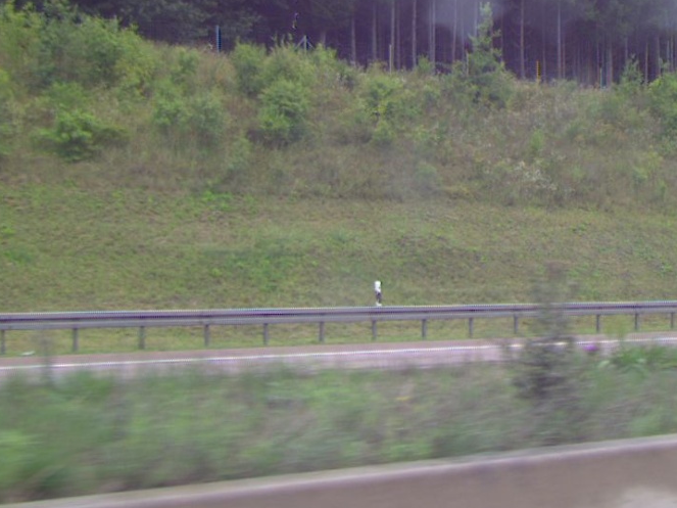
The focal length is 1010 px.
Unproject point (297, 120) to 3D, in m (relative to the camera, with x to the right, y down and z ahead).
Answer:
(-1.53, -5.03, 39.34)

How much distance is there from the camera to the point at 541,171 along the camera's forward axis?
4058 centimetres

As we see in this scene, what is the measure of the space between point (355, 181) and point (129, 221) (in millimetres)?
9494

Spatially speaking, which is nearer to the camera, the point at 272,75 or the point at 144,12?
the point at 272,75

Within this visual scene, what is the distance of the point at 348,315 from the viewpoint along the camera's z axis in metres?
27.0

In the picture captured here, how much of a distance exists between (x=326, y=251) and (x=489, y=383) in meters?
26.2

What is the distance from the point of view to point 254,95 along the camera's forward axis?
4257 centimetres

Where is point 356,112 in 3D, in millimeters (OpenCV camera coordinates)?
(803, -5547, 41127)

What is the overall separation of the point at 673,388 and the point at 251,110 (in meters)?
36.9

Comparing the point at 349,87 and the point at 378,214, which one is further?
the point at 349,87

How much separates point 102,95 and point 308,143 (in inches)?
309

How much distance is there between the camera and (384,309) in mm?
23286

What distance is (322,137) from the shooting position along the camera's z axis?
132ft

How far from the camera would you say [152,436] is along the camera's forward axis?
9.51 feet

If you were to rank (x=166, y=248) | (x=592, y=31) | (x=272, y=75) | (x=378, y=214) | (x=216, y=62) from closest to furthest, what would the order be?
(x=166, y=248), (x=378, y=214), (x=272, y=75), (x=216, y=62), (x=592, y=31)

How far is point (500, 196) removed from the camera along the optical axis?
38.8 meters

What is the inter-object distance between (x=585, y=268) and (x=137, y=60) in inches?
734

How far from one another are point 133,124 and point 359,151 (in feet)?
28.2

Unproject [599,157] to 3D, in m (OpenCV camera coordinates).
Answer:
(11.96, -4.23, 44.93)

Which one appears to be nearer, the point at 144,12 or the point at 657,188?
the point at 657,188

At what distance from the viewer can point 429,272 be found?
31.0 meters

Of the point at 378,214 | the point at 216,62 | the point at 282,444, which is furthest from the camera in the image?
the point at 216,62

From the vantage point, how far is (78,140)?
112 ft
